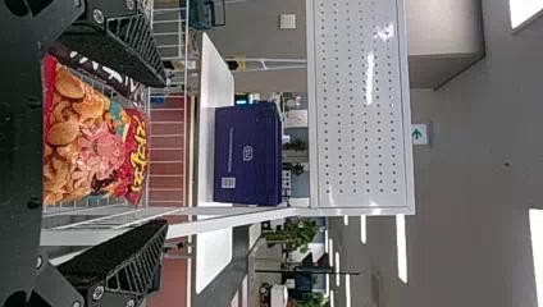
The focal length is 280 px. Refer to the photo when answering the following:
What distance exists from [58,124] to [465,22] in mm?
2725

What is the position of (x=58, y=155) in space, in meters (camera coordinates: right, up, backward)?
(-0.252, -0.004, -0.319)

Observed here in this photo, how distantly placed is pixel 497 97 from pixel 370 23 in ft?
6.739

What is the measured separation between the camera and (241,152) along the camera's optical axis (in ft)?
4.603

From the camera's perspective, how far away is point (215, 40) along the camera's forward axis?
2.387 meters

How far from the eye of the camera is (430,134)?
3.011 meters

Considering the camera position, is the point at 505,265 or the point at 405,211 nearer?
the point at 405,211

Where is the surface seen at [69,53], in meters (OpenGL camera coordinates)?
(-0.256, 0.124, -0.342)

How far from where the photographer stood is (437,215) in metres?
2.871

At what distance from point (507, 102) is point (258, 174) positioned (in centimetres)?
184.5

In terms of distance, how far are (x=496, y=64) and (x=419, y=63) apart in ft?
1.709

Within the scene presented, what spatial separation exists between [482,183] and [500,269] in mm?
630

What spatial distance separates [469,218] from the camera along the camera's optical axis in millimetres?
2350

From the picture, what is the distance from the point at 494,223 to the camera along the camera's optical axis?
203.9 centimetres

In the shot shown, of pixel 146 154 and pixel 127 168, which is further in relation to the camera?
pixel 146 154

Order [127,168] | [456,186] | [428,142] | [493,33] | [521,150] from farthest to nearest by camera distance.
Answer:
[428,142] > [456,186] > [493,33] > [521,150] > [127,168]

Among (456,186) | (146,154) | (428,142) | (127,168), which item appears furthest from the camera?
(428,142)

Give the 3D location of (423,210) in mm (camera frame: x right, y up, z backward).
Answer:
(1688, -666, -3164)

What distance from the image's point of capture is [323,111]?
0.531 m

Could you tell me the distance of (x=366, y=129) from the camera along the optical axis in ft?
1.726

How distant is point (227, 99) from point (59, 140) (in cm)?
141.0

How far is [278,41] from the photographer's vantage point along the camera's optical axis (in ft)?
7.585

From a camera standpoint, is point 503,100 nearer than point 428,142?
Yes
